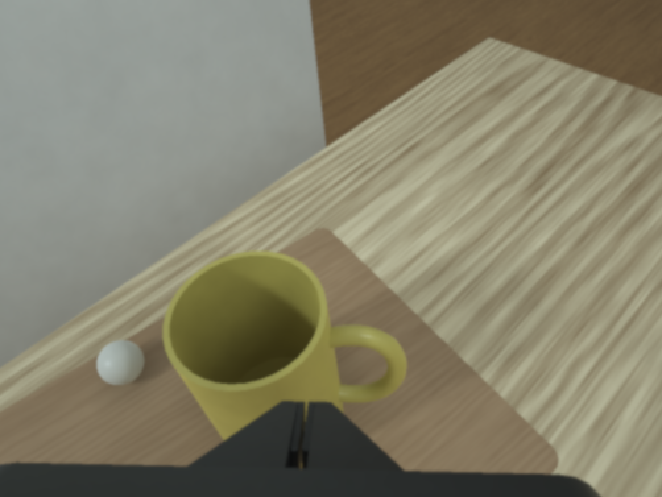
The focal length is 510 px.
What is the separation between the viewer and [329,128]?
1.65m

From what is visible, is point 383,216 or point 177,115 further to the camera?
point 177,115

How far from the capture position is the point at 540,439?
28.7cm

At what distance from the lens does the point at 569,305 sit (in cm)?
34.3

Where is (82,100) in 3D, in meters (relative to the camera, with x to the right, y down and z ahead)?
(-0.307, -0.182, 0.627)

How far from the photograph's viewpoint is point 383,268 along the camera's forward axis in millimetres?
378

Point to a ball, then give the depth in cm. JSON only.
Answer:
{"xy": [120, 363], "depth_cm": 31.4}

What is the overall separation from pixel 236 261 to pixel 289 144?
0.70 meters

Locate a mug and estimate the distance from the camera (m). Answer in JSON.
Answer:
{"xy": [263, 335], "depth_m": 0.308}

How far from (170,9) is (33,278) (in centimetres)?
40.8

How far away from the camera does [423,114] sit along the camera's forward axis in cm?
49.9

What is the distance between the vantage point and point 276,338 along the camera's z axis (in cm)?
31.2

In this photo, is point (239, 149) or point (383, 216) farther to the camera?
point (239, 149)

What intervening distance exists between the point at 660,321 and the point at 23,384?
42.3 cm

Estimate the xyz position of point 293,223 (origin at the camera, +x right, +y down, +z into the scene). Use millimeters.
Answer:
(-31, -21, 416)

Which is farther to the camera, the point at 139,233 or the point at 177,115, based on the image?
the point at 139,233

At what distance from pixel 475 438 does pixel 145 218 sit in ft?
2.09

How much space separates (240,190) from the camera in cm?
90.2

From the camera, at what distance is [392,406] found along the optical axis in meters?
0.31
